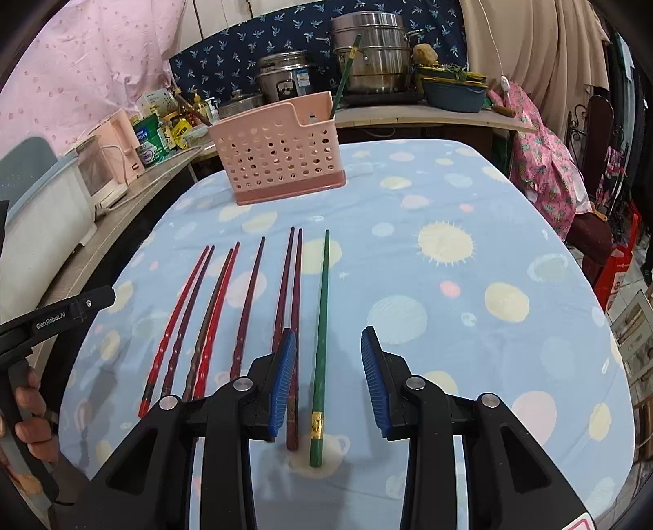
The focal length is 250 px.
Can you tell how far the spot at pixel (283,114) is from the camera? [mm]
About 287 mm.
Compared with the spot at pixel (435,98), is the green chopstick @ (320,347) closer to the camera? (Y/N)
Y.
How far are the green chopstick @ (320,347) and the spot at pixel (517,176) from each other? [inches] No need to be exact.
About 37 in.
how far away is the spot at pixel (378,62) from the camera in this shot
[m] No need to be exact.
About 0.59 m.
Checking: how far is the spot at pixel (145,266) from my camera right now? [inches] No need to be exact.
About 13 in.
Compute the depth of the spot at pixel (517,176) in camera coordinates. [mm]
About 672 mm.
